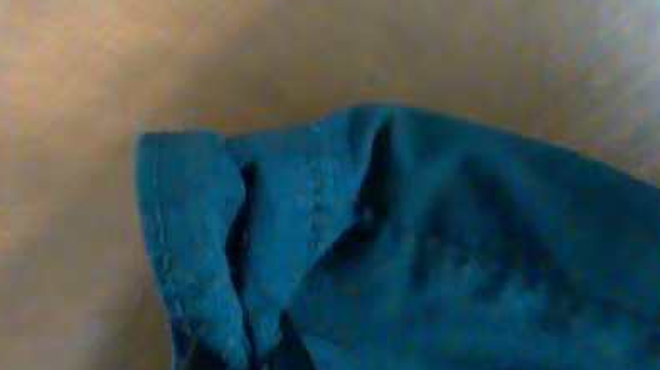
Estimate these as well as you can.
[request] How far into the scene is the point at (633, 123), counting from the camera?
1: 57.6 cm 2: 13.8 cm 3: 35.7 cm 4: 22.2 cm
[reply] 2
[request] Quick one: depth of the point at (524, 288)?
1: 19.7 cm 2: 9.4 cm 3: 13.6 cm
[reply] 3
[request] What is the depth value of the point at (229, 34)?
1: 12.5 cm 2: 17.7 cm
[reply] 1
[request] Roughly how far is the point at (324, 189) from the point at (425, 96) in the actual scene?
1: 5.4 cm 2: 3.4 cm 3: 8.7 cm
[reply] 2
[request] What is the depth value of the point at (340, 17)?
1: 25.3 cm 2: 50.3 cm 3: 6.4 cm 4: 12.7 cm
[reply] 4
